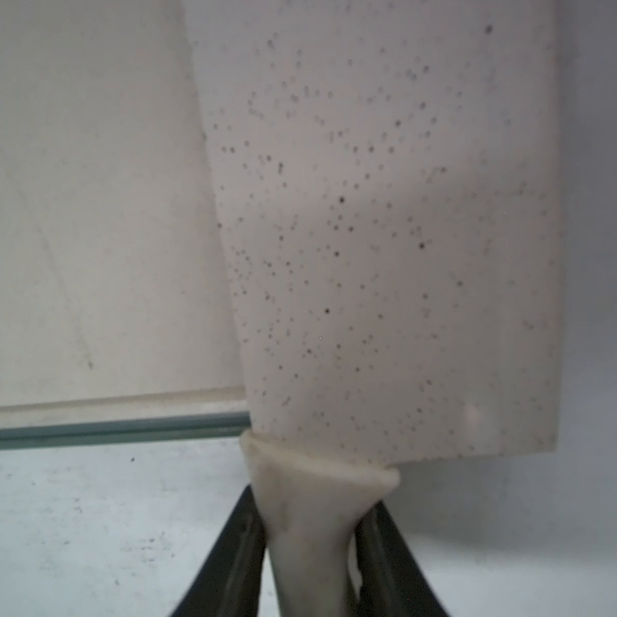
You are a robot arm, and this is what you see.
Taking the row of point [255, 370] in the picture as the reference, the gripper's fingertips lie below it.
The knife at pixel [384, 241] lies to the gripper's right.
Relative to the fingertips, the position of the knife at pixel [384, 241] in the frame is higher.
